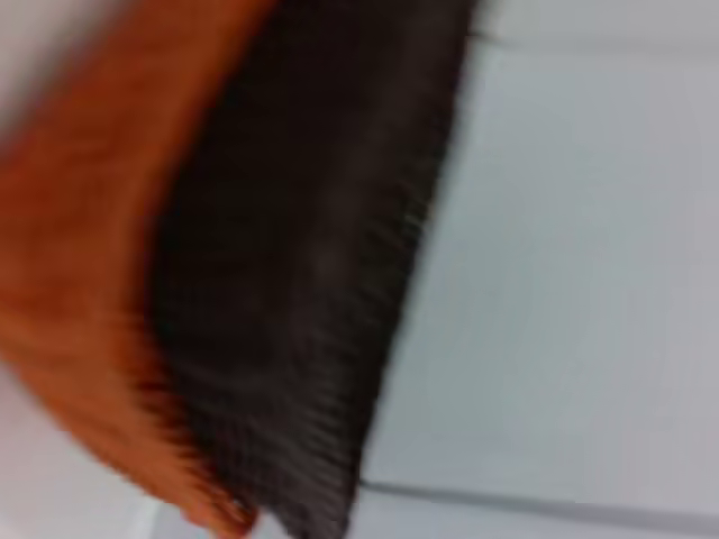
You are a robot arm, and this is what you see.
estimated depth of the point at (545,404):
39.8 cm
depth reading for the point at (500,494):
38.5 cm
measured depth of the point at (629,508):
37.4 cm
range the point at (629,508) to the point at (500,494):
6.9 cm
